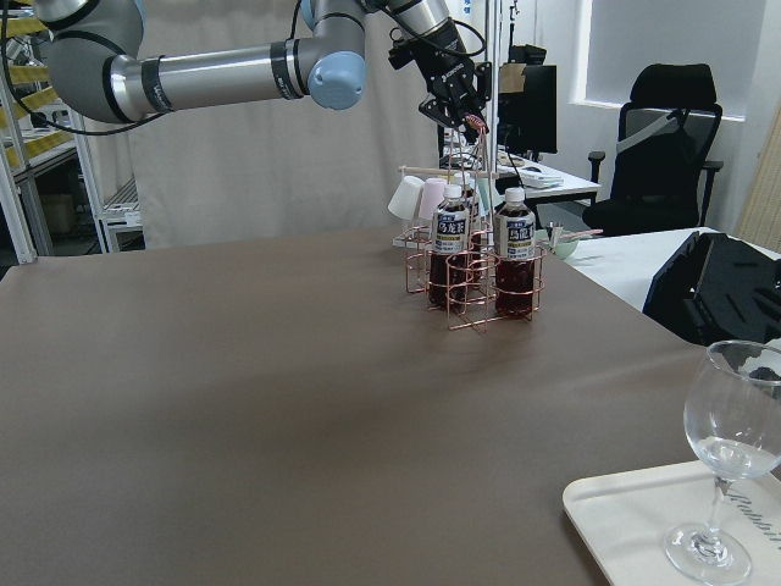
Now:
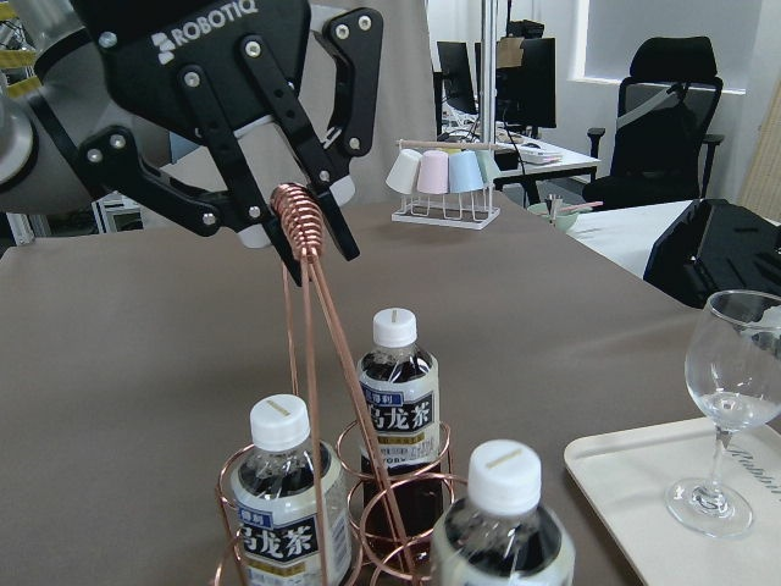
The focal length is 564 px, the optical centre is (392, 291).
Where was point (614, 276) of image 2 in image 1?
[613, 308]
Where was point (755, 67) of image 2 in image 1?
[755, 96]
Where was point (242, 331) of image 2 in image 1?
[241, 359]
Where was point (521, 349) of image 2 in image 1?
[521, 383]
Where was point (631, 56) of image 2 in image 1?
[631, 82]
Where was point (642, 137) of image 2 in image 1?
[642, 162]
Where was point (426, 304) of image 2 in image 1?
[426, 332]
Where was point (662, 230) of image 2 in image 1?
[661, 262]
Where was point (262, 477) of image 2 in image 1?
moved
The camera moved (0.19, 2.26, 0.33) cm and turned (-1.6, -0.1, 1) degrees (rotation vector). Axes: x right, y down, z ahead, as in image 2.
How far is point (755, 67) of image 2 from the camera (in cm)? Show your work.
Match in image 1: (755, 96)
Lens distortion: small
Without the rotation = (755, 96) rotated by (1.6, 0.1, -1) degrees = (757, 72)
Shift in y = 72 - 67 = 5 px, too small to triangulate
Depth ≈ 279.7 cm
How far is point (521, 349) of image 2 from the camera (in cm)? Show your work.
Match in image 1: (521, 383)
Lens distortion: small
Without the rotation = (521, 383) rotated by (1.6, 0.1, -1) degrees = (523, 365)
Shift in y = 365 - 349 = 16 px
Pixels from centre = 365 - 291 = 74 px
Depth = (focal length × move down - pixels from centre × move ahead) / shift = (564 × 2.26 - 74 × 0.33) / 16 = (1274.64 - 24.42) / 16 = 1250.22 / 16 = 78.1 cm
